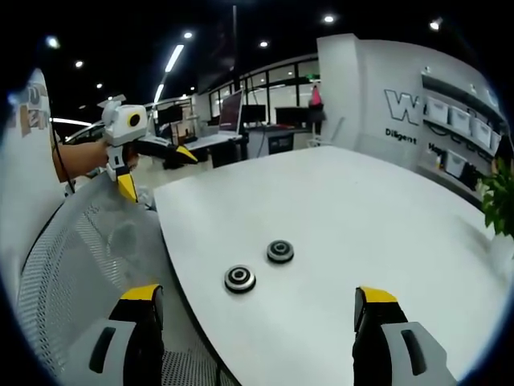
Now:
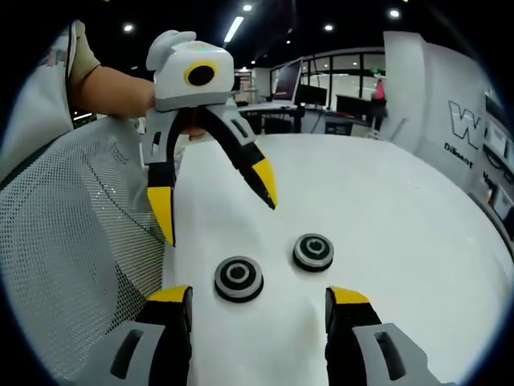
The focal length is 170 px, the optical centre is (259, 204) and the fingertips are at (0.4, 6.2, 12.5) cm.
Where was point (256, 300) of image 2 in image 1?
[254, 289]
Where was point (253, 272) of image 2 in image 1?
[248, 272]
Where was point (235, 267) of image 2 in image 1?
[237, 271]
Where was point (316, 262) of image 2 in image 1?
[283, 257]
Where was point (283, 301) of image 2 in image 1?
[270, 286]
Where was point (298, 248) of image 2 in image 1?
[269, 250]
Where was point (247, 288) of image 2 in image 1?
[247, 282]
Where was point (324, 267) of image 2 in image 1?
[288, 259]
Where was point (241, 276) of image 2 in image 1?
[241, 275]
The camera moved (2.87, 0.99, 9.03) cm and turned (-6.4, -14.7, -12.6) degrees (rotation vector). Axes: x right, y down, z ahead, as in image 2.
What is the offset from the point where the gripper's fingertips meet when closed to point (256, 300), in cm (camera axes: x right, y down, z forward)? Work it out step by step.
Match in image 1: (254, 289)
Lens distortion: large, but it mostly cancels out here
Without the rotation = (254, 289) rotated by (6.4, 14.7, 12.6) degrees = (281, 269)
Shift in y = 269 - 300 = -31 px
Pixels from centre = 269 - 204 = 65 px
Depth = (focal length * move down - pixels from centre * move ahead) / shift = (170 * 0.99 - 65 * 9.03) / (-31) = (168.3 - 586.95) / (-31) = -418.65 / (-31) = 13.5 cm
Right of the camera ~ -0.2 cm
Down from the camera ~ 8.6 cm
Offset = (right, down, depth) - fingertips = (-0.2, 8.6, 13.5) - (0.4, 6.2, 12.5) = (-0.6, 2.4, 1.0) cm
Is that point where the fingertips would close? no
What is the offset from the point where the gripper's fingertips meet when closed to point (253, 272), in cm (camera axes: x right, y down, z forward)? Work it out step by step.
Match in image 1: (248, 272)
Lens distortion: too large to triangulate
Depth ~ 13.9 cm
Right of the camera ~ -0.5 cm
Down from the camera ~ 5.9 cm
Offset = (right, down, depth) - fingertips = (-0.5, 5.9, 13.9) - (0.4, 6.2, 12.5) = (-0.9, -0.3, 1.4) cm
Is that point where the fingertips would close? maybe
